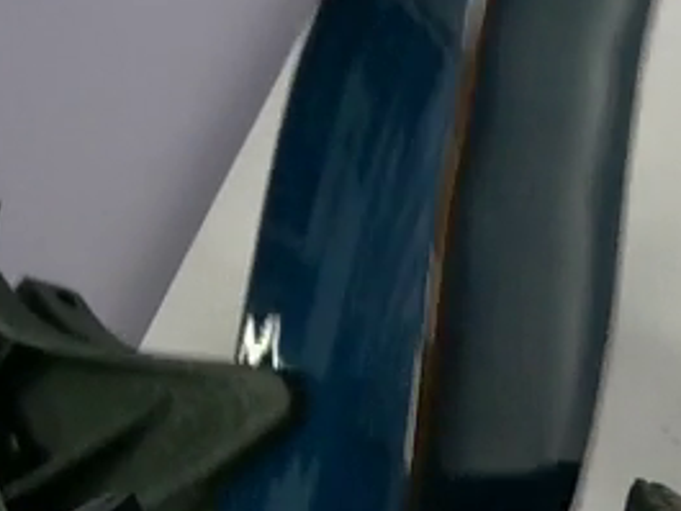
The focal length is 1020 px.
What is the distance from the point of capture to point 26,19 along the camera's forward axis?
57.5 cm

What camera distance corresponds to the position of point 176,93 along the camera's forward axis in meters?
0.63

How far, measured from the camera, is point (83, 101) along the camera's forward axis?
0.60 m

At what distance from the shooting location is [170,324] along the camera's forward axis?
0.65 metres

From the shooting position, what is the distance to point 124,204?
637 mm

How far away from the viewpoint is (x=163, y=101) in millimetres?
626

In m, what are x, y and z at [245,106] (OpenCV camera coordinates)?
(-0.058, -0.091, 0.651)

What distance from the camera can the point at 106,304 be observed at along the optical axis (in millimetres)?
652

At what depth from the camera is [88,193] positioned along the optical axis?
62.4 centimetres

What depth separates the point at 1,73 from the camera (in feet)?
1.90

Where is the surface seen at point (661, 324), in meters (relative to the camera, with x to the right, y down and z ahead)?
(0.121, 0.026, 0.375)
